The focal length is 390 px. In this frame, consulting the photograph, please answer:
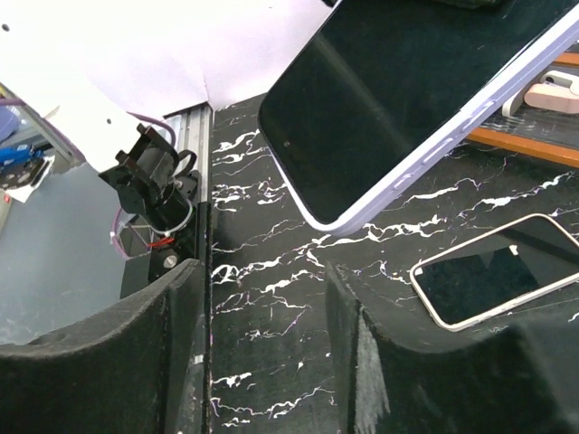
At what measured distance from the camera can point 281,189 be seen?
547 millimetres

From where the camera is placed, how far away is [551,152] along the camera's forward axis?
1.397 feet

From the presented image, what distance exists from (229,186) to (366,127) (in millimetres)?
468

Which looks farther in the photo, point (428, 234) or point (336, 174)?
point (428, 234)

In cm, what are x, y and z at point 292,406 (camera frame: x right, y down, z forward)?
(0.3, 17.6, 36.1)

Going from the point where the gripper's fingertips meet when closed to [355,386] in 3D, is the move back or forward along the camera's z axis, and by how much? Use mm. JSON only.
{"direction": "back", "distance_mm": 60}

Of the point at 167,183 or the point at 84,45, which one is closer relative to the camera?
the point at 167,183

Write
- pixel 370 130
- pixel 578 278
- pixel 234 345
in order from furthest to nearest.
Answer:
pixel 234 345
pixel 578 278
pixel 370 130

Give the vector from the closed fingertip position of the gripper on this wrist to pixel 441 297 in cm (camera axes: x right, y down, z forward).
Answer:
(15.6, 5.8, 22.8)

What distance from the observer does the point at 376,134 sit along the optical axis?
0.129m

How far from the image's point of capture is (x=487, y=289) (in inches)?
14.50

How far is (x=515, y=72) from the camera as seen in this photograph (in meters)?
0.105

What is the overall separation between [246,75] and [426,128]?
2.141ft

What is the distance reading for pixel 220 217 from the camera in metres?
0.549

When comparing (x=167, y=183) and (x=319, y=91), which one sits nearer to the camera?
(x=319, y=91)

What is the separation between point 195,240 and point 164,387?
17.47 inches

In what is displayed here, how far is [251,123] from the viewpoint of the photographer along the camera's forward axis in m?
0.674

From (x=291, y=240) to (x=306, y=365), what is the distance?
15.6 cm

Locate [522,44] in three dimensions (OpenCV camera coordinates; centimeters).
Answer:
(6.2, -4.6, 10.6)

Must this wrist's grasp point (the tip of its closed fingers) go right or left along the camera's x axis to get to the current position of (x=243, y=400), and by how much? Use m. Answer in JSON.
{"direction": "left", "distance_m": 0.034}

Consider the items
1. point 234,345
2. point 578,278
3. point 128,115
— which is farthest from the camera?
point 128,115

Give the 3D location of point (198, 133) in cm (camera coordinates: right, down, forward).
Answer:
(-16.5, -15.1, 70.8)

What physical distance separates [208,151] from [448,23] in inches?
22.60

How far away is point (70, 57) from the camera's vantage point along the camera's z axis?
0.648 m

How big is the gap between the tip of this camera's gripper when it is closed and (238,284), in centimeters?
32.8

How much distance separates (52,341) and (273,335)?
1.175 feet

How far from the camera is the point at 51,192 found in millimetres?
737
